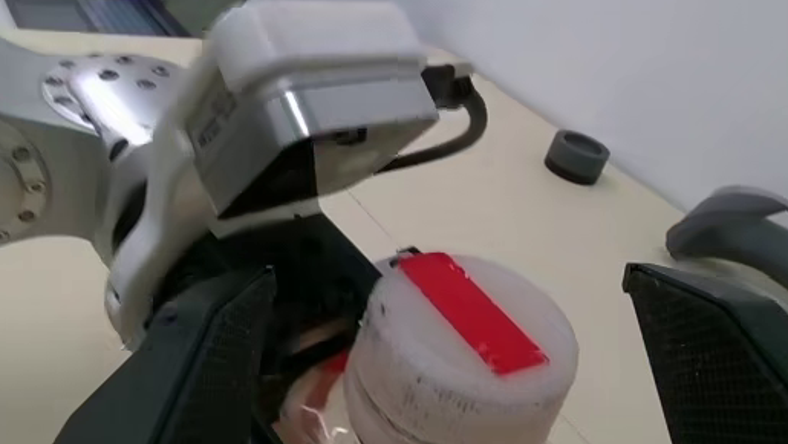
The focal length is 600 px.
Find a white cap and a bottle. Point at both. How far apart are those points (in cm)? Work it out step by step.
White cap: at (464, 357), depth ≈ 9.7 cm
Bottle: at (430, 427), depth ≈ 9.7 cm
Offset in the image plane ≈ 1.3 cm
Depth offset = 9.7 - 9.7 = 0.0 cm
Total distance = √(offset in the image plane² + depth offset²) = √(1.3² + 0.0²) = 1.3 cm
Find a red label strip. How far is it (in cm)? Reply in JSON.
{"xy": [475, 316], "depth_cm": 10.4}
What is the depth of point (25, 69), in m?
0.186
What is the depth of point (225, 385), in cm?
7.7
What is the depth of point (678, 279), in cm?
9.0
